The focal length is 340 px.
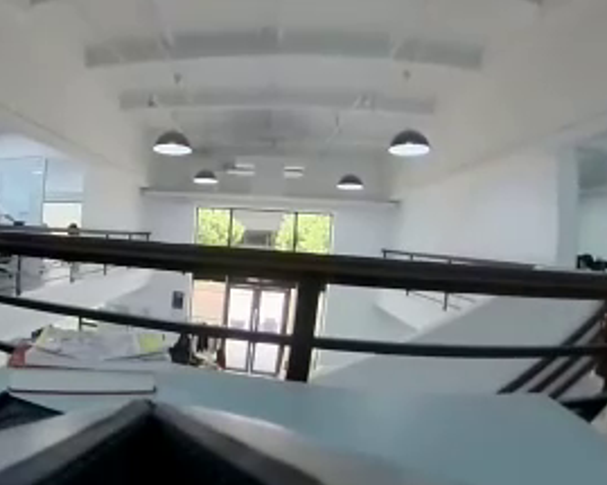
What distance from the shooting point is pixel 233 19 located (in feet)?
13.191

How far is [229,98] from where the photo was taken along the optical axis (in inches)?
224.34

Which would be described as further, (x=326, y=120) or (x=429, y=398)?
(x=326, y=120)

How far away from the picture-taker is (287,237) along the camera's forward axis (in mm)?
7203

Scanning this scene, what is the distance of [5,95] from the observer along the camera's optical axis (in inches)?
103.57

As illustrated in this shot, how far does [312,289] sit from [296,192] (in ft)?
20.779

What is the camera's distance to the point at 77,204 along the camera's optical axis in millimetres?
4917

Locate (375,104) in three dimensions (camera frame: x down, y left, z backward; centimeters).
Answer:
(-233.5, -133.7, -603.6)

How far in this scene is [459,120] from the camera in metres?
5.876

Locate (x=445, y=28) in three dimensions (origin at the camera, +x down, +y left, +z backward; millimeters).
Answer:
(-2756, -2073, -4386)

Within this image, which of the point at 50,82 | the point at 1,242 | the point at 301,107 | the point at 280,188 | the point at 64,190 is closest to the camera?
the point at 1,242

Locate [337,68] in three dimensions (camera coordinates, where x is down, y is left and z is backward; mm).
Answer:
(-2644, -649, -5220)

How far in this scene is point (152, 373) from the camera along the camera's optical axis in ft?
1.792

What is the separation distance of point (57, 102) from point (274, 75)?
133.84 inches

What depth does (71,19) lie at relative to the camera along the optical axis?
325.6 centimetres

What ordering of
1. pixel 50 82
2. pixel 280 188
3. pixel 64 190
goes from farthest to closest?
pixel 280 188
pixel 64 190
pixel 50 82

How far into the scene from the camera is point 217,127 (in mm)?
6537

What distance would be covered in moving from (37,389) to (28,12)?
15.437ft

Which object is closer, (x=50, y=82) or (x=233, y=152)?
(x=50, y=82)

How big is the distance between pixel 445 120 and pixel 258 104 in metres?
3.353

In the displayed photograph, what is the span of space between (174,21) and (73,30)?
4.804 feet

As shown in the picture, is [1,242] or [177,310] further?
[177,310]

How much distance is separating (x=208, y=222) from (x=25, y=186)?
3.626 metres
